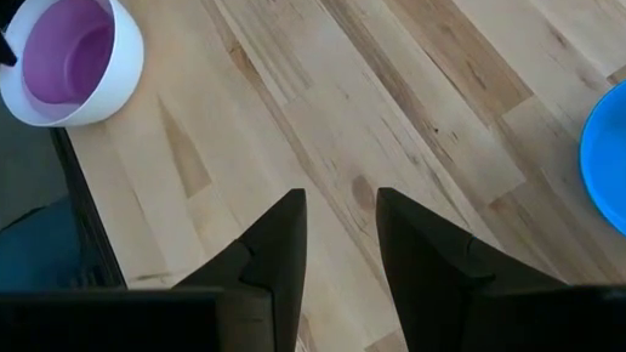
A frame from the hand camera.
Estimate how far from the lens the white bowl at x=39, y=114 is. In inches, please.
Around 15.9 in
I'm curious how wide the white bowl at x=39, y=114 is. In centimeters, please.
Around 16.1 cm
